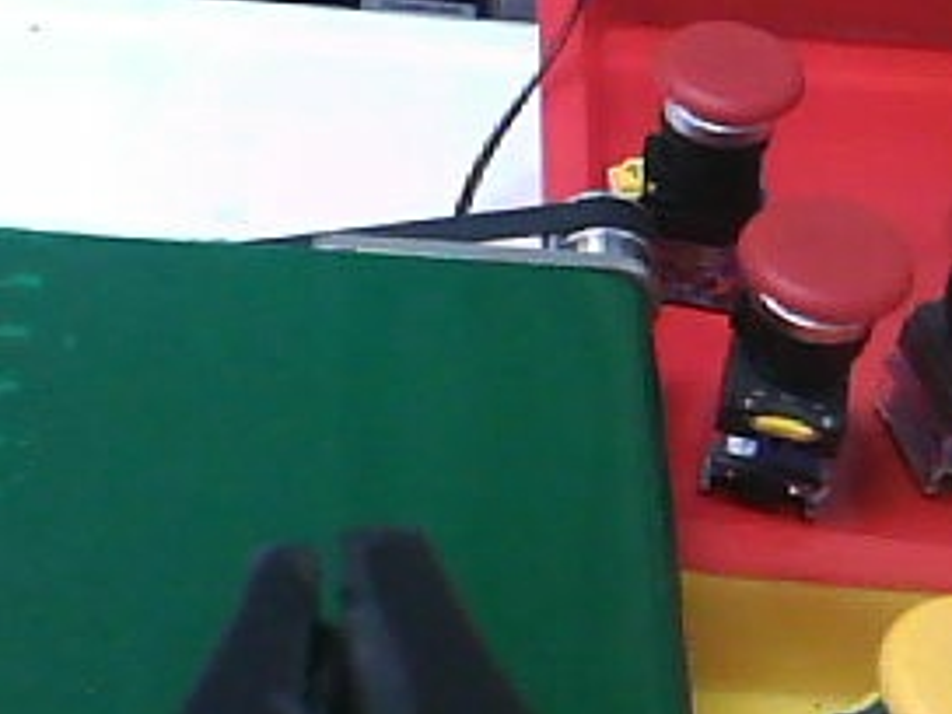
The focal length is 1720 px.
I'm about to grab the red button at 827,260. How wide is it, in cm? Reply in plain English.

3.6 centimetres, roughly.

